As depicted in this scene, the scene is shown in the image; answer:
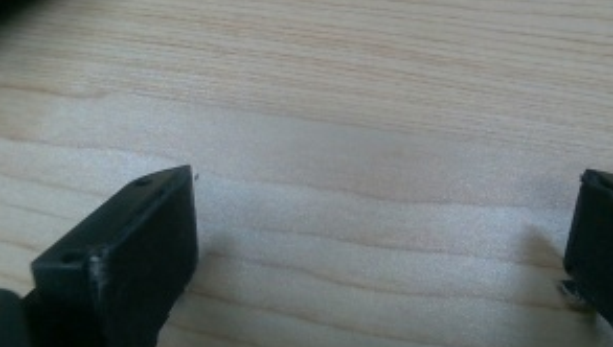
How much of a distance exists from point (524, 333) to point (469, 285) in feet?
0.046

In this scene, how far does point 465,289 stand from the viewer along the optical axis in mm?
96

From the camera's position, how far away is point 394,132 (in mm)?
115

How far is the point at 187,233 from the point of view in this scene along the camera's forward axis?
0.287 ft

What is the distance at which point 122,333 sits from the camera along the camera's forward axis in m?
0.065

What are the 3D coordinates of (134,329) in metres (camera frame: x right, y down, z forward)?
(-0.025, 0.023, 0.068)

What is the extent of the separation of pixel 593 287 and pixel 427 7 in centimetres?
9.2

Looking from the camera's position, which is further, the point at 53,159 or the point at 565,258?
the point at 53,159

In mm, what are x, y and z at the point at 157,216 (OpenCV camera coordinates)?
(-24, 7, 75)

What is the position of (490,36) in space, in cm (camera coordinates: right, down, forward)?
(5.4, -4.0, 12.8)

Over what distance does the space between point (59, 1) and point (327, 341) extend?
0.424 feet

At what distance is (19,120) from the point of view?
12.4cm

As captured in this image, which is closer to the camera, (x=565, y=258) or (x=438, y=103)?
(x=565, y=258)

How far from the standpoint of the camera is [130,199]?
76 millimetres

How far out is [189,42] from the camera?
13.3 centimetres

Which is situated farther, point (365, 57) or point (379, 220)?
point (365, 57)

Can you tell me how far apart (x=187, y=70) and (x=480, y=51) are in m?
0.083

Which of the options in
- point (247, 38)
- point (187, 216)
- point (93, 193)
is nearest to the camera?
point (187, 216)

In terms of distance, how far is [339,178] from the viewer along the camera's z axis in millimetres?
110

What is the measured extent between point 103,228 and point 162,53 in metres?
0.079

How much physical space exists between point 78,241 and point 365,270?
58 mm

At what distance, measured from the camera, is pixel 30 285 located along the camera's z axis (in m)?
0.102

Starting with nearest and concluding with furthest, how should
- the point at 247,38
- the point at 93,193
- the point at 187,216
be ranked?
the point at 187,216
the point at 93,193
the point at 247,38
